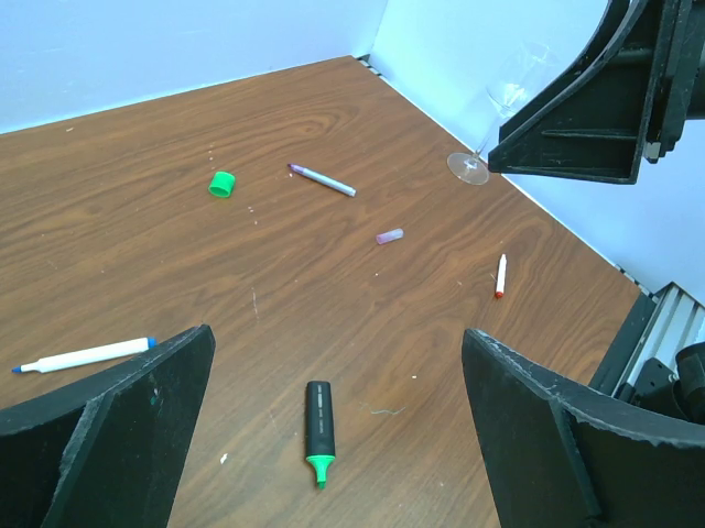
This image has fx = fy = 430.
the spot at pixel (652, 213) vs the spot at pixel (183, 23) depth delta: 0.113m
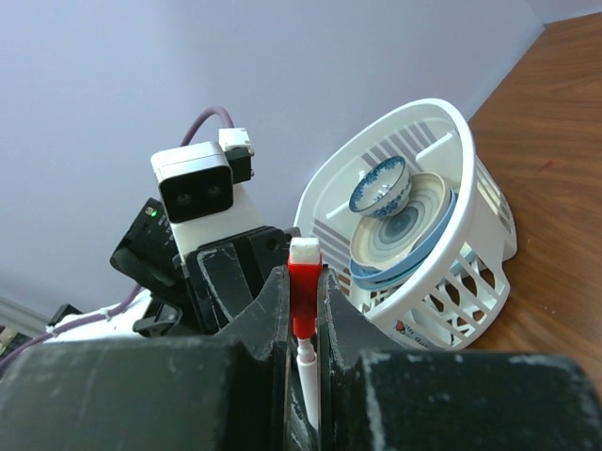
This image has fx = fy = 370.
the spot at pixel (37, 74) vs the spot at pixel (244, 159) depth delta: 0.339m
